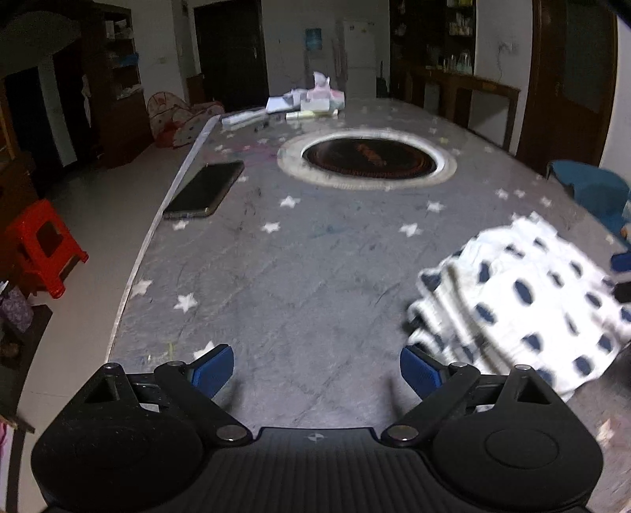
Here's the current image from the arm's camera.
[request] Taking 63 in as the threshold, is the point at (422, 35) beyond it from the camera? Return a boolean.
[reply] True
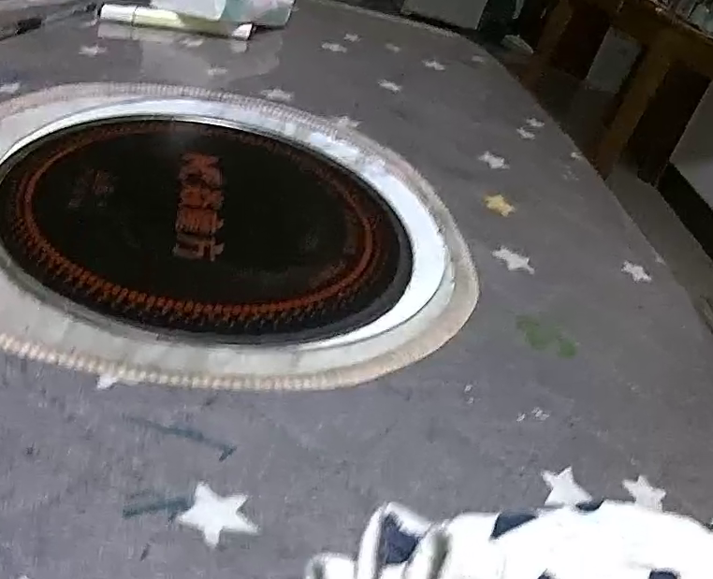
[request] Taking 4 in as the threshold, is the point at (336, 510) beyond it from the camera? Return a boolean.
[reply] True
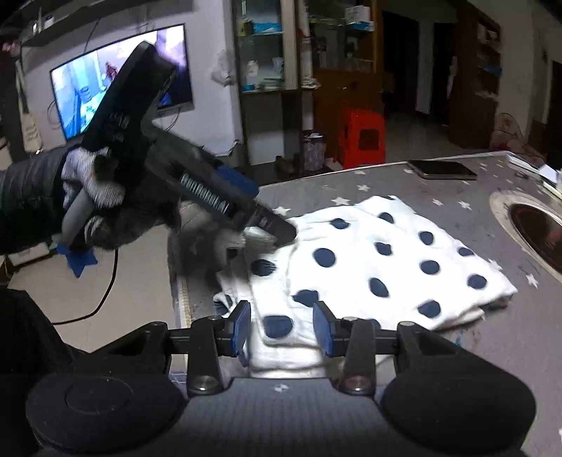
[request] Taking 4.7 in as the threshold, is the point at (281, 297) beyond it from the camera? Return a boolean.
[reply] True
